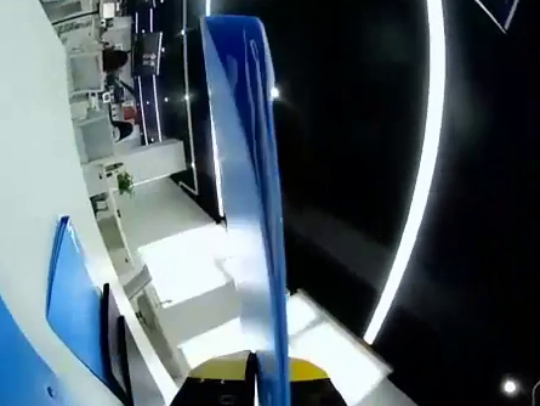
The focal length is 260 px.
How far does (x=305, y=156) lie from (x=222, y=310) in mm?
2180

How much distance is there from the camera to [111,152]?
7.014ft

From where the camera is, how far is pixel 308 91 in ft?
8.532

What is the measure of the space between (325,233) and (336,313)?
1.080m

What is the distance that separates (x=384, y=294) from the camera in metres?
2.030

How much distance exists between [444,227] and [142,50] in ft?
11.762

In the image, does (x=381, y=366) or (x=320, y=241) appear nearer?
(x=381, y=366)

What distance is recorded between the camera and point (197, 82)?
14.882 ft

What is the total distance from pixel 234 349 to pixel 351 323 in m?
1.494

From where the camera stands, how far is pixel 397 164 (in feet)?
6.710

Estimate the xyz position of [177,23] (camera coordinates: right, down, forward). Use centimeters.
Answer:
(-192.0, -398.5, 432.4)

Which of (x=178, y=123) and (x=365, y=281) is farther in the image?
(x=178, y=123)

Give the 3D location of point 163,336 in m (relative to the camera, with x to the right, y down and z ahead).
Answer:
(-1.183, 1.440, 2.373)

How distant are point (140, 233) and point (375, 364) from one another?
467.3 centimetres

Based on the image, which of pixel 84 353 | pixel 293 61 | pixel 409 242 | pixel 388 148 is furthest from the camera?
pixel 293 61

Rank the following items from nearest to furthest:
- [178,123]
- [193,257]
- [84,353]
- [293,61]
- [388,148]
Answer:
[84,353] < [388,148] < [293,61] < [193,257] < [178,123]

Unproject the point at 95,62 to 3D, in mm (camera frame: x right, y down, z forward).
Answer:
(-1564, -1360, 1691)

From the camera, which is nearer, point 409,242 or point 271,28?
point 409,242

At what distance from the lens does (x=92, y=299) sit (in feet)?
1.190

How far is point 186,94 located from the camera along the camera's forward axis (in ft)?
16.052

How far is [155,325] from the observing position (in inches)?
98.40

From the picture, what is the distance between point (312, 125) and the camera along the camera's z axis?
8.953 ft

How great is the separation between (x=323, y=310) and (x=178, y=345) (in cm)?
186.5
